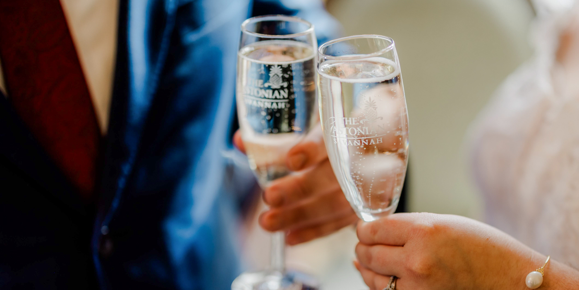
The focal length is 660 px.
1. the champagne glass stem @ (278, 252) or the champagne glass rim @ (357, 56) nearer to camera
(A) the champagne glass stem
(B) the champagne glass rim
(B) the champagne glass rim
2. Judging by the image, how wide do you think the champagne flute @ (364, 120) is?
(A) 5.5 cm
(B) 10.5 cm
(A) 5.5 cm
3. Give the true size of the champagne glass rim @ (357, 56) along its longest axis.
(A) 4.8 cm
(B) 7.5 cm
(A) 4.8 cm
